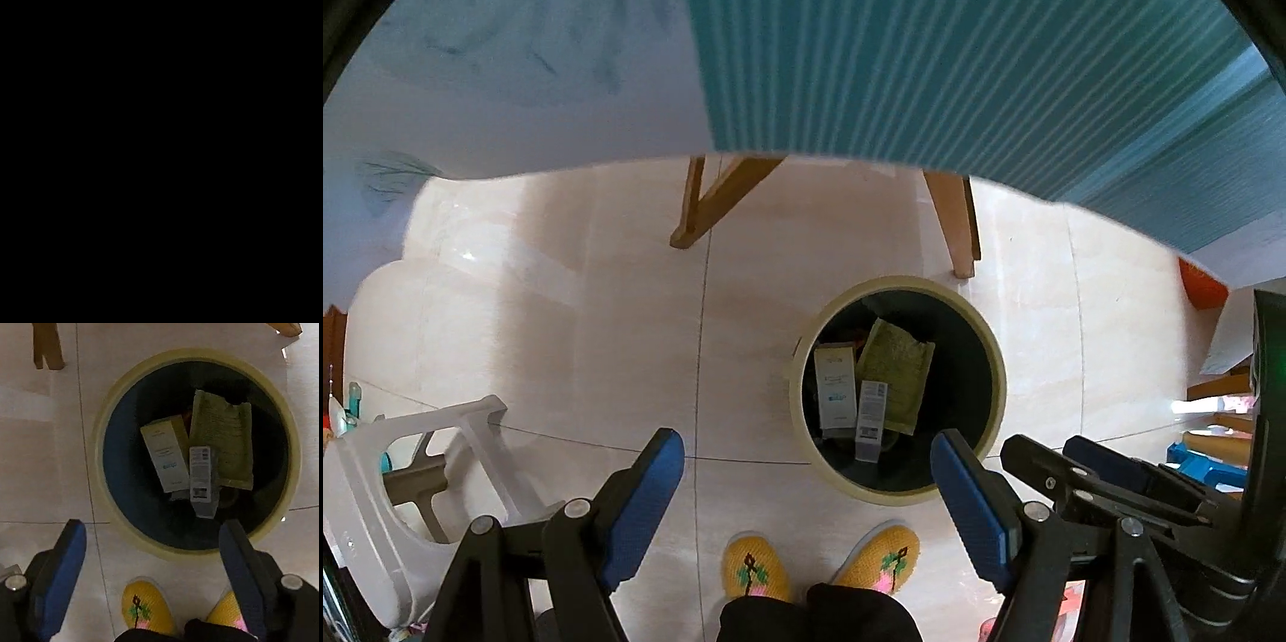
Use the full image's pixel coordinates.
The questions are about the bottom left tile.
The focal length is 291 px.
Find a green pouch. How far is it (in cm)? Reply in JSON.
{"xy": [223, 436], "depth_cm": 42.6}
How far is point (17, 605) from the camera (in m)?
0.069
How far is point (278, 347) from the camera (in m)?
0.487
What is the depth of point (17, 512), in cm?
67.5
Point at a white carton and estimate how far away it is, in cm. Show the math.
Location: (166, 450)
Edge pixels: (154, 465), (188, 454)
Span in pixels = sqrt((188 - 154)^2 + (465 - 454)^2) = 36 px
Physical span: about 5.5 cm
Depth = focal length * physical span / span in pixels = 291 * 5.5 / 36 = 44.5 cm
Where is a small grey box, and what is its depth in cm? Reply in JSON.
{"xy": [201, 479], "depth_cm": 42.1}
